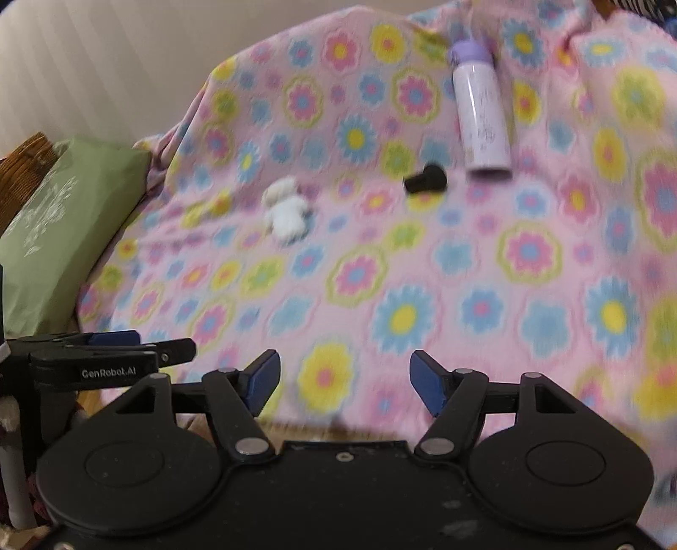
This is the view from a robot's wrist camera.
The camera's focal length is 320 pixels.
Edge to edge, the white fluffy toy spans seven centimetres.
